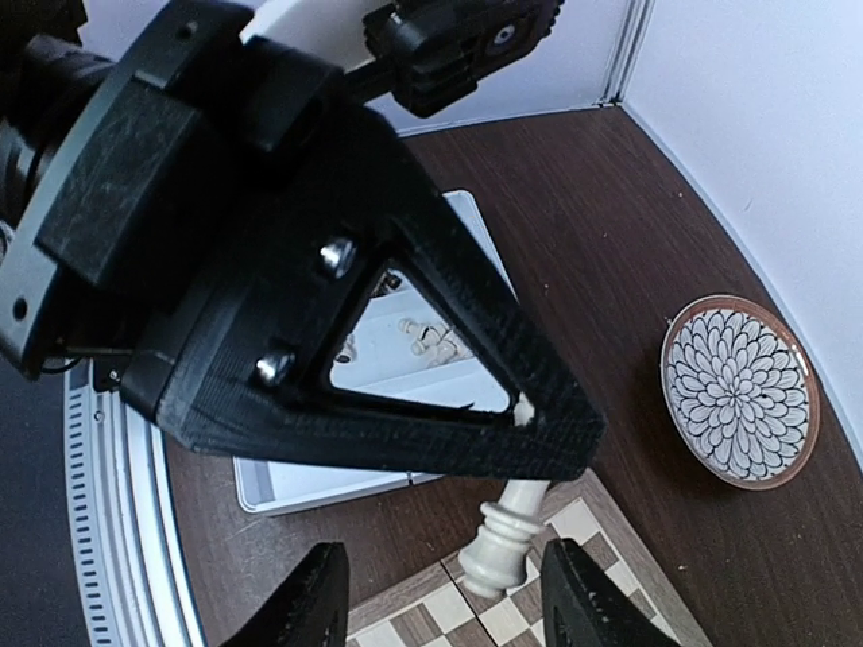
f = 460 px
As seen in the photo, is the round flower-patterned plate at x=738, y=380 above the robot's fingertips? Yes
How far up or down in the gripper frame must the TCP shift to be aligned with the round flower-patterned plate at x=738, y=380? Down by 0.134 meters
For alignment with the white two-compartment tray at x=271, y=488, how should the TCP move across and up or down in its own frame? Left by 0.144 meters, down by 0.186 meters
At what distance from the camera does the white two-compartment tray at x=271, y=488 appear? About 0.354 meters
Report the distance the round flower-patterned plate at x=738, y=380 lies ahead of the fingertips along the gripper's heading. About 0.285 meters
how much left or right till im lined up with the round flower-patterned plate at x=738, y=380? Right by 0.311 meters
